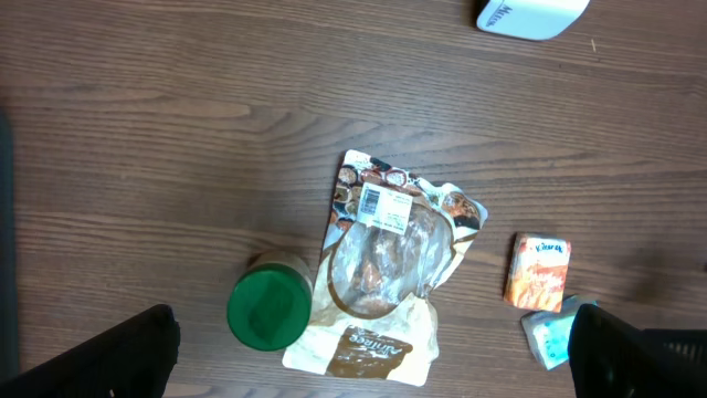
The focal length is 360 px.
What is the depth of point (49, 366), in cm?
6.7
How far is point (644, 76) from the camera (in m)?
0.40
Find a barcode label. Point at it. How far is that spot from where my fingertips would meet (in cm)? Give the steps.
Where the fingertips would meet: pixel (352, 326), depth ≈ 9.5 cm
Barcode label: pixel (386, 205), depth ≈ 34.0 cm
Forward = object depth − fingertip depth = 34.0 − 9.5 = 24.5 cm
Right of the fingertips ≈ 3.0 cm
Down from the fingertips ≈ -2.9 cm
Distance = √(forward² + right² + down²) = √(24.5² + 3.0² + (-2.9)²) = 24.9 cm
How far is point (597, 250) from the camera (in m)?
0.40
